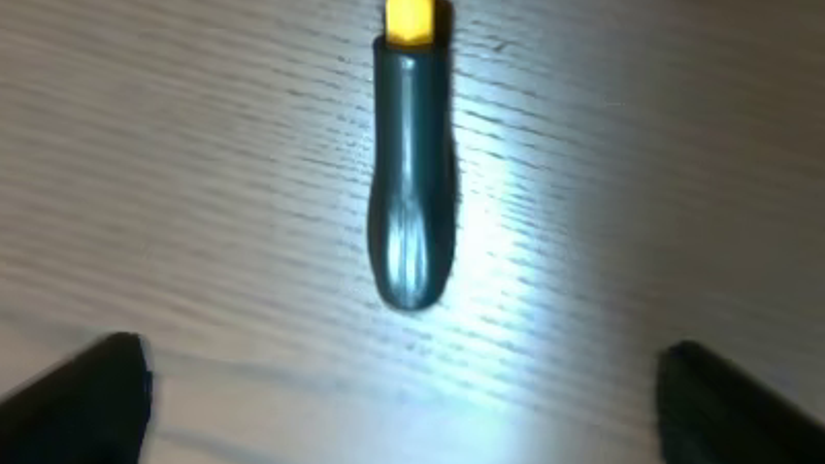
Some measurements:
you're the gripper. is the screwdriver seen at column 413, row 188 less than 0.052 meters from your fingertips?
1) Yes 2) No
2
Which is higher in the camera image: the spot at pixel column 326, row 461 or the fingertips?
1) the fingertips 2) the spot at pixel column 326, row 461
1
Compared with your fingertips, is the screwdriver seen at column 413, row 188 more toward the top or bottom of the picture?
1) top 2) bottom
1
